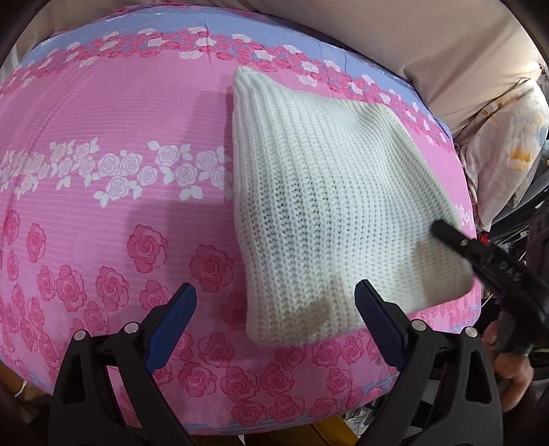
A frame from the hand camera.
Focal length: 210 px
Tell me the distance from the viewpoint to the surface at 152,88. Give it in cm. around 19.2 cm
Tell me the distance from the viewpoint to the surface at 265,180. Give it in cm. around 13.9 cm
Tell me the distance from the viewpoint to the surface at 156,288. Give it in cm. around 14.7 cm
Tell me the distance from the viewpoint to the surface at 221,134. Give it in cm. around 20.6 cm
